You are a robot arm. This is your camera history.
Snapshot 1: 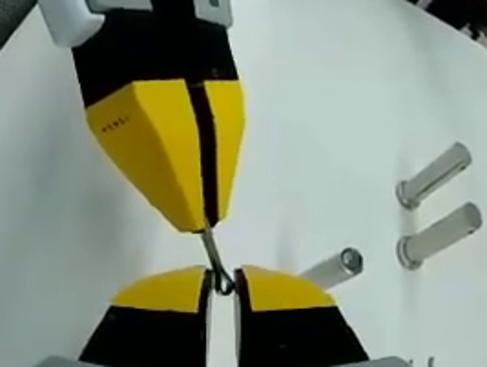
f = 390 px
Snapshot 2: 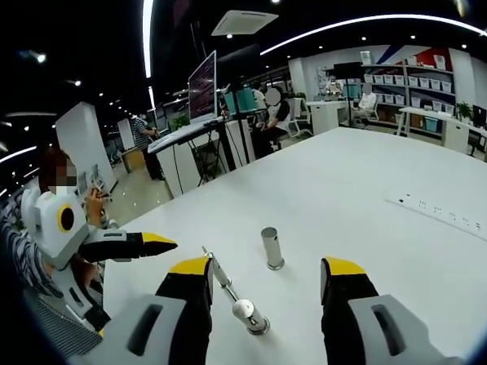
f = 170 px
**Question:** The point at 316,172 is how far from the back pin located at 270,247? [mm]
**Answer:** 311

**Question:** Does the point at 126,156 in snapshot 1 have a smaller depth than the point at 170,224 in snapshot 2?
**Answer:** yes

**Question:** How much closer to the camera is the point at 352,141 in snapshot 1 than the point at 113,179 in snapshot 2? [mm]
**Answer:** 3230

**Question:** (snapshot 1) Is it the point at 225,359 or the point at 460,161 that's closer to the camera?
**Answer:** point at 225,359

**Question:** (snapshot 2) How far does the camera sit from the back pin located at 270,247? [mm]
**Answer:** 198

